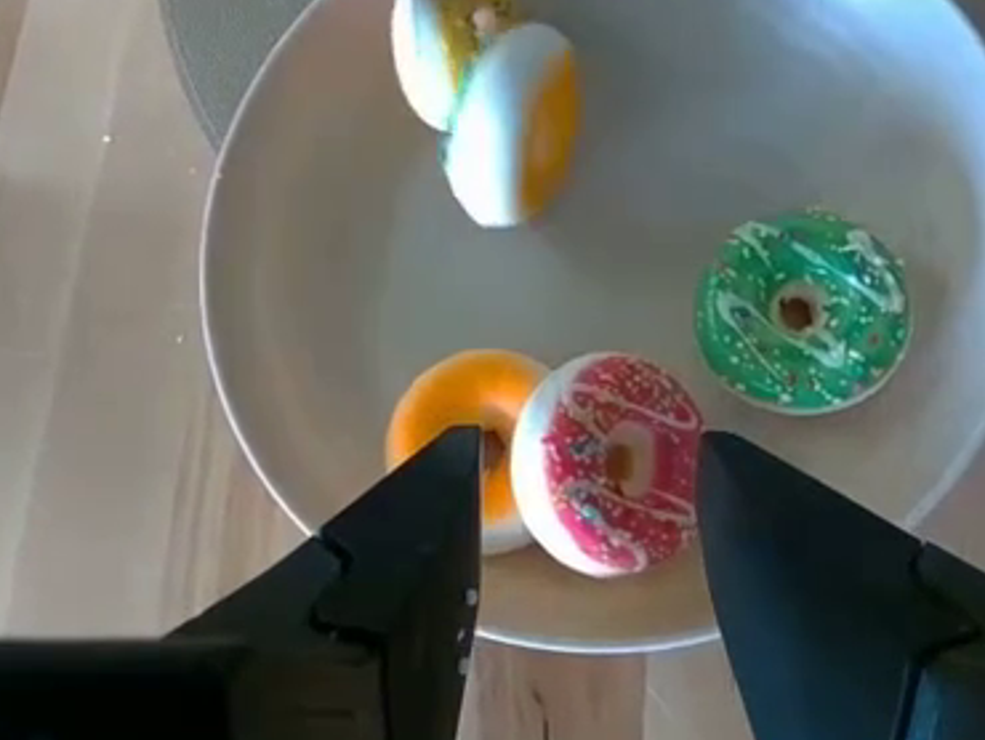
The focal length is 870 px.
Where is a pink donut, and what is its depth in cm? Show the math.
Position in the image: (608, 424)
Endpoints: (606, 355), (606, 576)
Size in the image = 576 − 355 = 221 px
True size ≈ 4.6 cm
Distance = focal length × true size / size in the image = 870 × 4.6 / 221 = 18.1 cm
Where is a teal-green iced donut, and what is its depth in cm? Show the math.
Position in the image: (802, 307)
Endpoints: (695, 331), (905, 296)
Size in the image = √((905 − 695)² + (331 − 296)²) = 213 px
True size ≈ 4.6 cm
Distance = focal length × true size / size in the image = 870 × 4.6 / 213 = 18.8 cm
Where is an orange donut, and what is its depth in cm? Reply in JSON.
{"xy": [472, 392], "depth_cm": 20.3}
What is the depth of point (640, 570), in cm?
18.4
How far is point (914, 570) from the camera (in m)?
0.070
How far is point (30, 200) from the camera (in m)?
0.276
